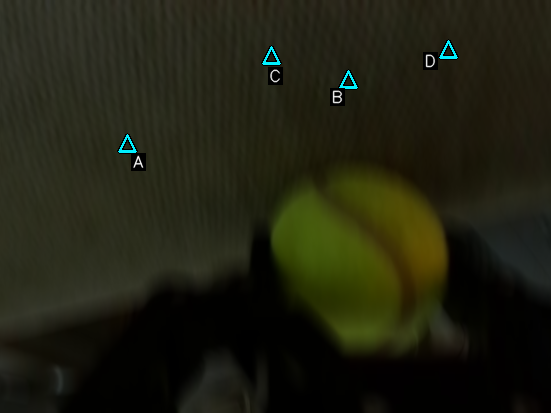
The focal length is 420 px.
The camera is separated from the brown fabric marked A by 5.4 inches.
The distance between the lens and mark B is 5.0 inches.
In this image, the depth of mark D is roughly 4.9 inches.
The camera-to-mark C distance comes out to 4.8 inches.
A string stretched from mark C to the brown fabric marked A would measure 2.2 inches.
